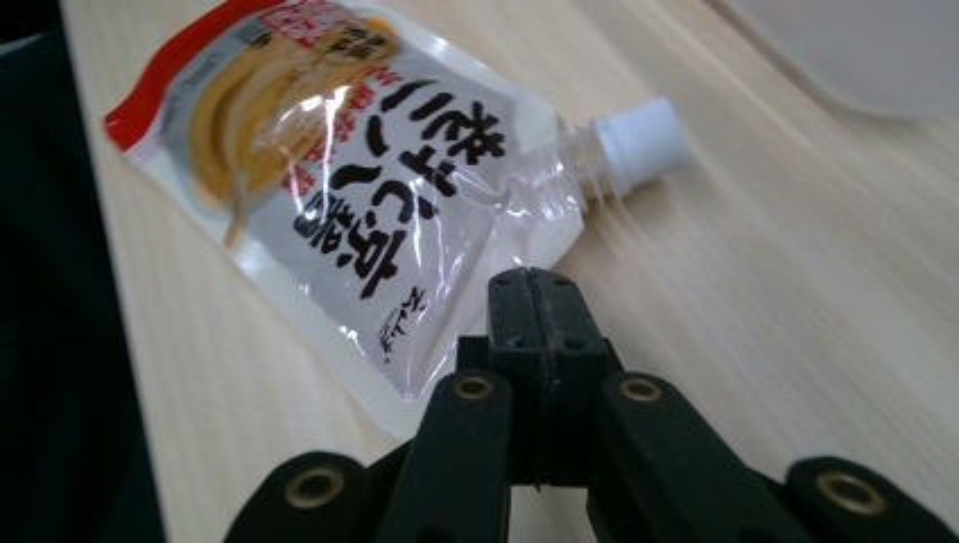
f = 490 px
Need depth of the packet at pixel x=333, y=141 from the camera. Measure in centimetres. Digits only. 13.6
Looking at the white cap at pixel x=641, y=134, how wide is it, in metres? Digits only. 0.018
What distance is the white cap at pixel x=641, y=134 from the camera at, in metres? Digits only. 0.119
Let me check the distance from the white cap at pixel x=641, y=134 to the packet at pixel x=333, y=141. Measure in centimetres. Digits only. 8.2
